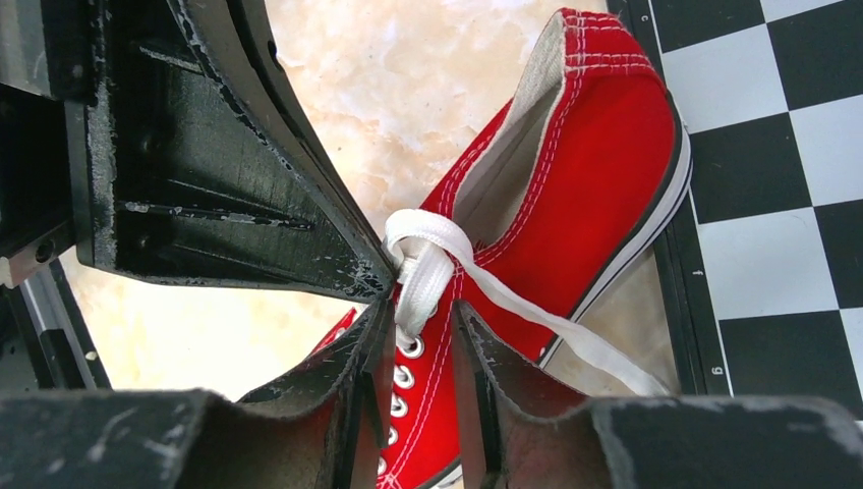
Which side of the red canvas shoe, right or left in the camera view, faces away from the white shoelace? Answer in JSON.
Answer: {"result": "right"}
From the camera's view, which way, right or left, would the gripper need to slide to meet the red canvas shoe? Answer in JSON.
Answer: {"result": "right"}
